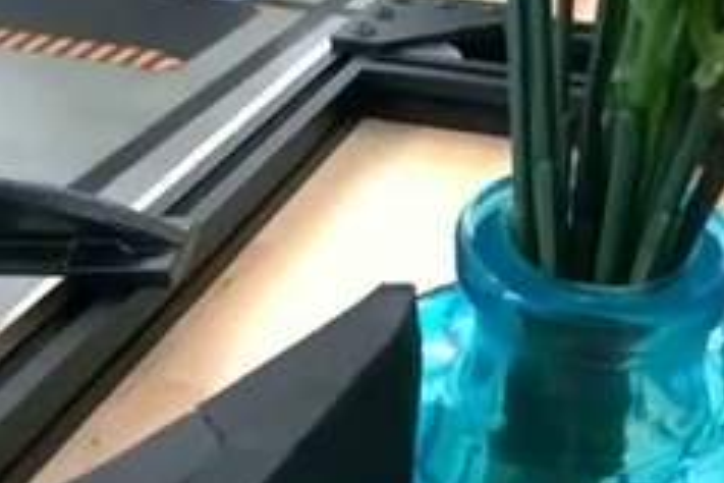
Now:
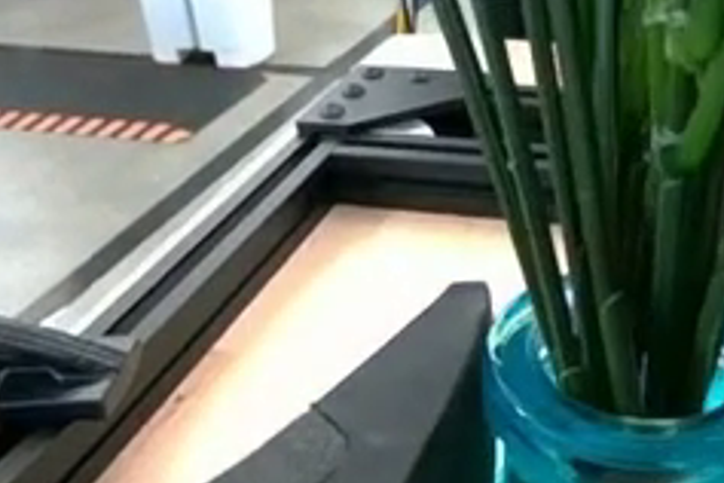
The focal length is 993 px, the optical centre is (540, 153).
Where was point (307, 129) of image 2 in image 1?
[340, 46]
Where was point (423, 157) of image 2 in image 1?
[450, 77]
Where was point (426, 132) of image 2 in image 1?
[453, 55]
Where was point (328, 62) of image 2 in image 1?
out of view
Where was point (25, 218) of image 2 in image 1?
[16, 135]
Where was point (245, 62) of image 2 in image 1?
out of view
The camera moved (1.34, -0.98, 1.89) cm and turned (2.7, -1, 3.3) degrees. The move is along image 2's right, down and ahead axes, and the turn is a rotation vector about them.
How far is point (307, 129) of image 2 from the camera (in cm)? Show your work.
Same point in image 1: (340, 46)
Lens distortion: small
Corrected for the turn = (340, 46) rotated by (-2.7, 1, -3.3) degrees = (354, 104)
Parallax in x = 354 - 307 = 47 px
Pixels from centre = 354 - 540 = -186 px
Depth = (focal length * move right - pixels from centre * move ahead) / parallax = (993 * 1.34 - (-186) * 1.89) / 47 = (1330.62 - (-351.54)) / 47 = 1682.16 / 47 = 35.8 cm
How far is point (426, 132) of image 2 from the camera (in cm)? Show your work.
Same point in image 1: (453, 55)
Lens distortion: small
Corrected for the turn = (453, 55) rotated by (-2.7, 1, -3.3) degrees = (467, 107)
Parallax in x = 467 - 426 = 41 px
Pixels from centre = 467 - 540 = -73 px
Depth = (focal length * move right - pixels from centre * move ahead) / parallax = (993 * 1.34 - (-73) * 1.89) / 41 = (1330.62 - (-137.97)) / 41 = 1468.59 / 41 = 35.8 cm
